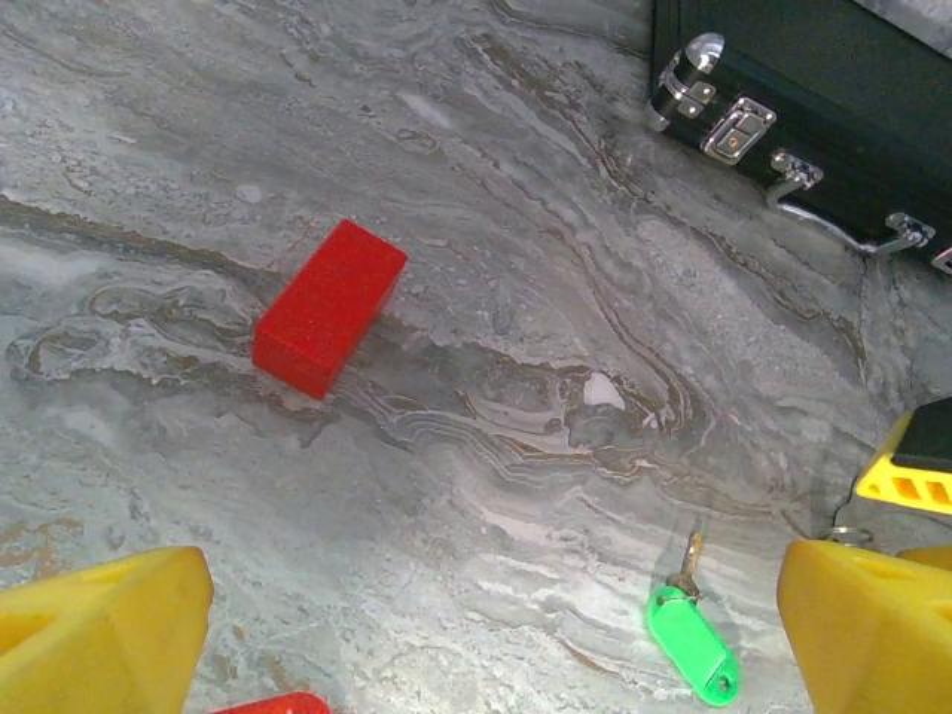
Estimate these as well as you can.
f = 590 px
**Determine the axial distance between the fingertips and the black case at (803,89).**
0.311 m

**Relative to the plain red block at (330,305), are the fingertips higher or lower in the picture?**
lower

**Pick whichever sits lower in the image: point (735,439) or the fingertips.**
the fingertips

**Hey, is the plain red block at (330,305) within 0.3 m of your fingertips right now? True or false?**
true

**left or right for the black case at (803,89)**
right

